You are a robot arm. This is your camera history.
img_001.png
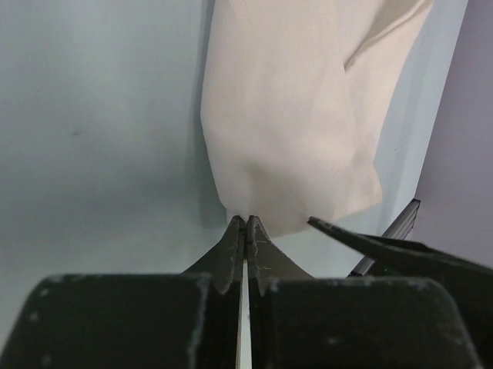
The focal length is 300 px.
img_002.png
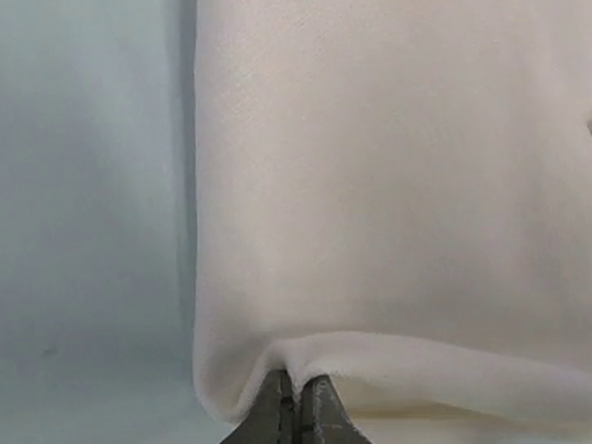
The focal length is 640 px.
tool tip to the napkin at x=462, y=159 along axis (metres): 0.061
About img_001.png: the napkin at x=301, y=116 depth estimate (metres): 0.187
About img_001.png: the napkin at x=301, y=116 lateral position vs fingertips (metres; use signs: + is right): +0.035
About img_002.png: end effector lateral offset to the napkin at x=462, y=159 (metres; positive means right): +0.045
